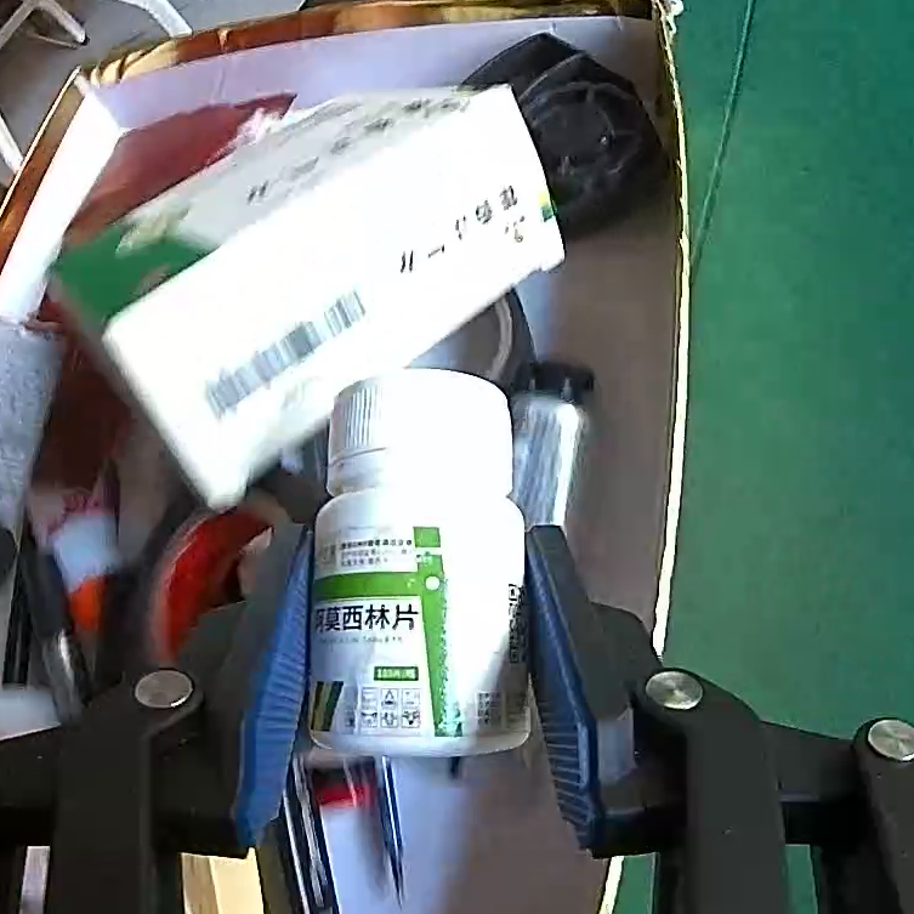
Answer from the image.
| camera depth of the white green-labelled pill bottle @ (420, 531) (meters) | 0.10 |
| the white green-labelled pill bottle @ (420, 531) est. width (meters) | 0.03 |
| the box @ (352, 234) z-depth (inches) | 6 |
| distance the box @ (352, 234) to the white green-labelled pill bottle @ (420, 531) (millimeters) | 66 |
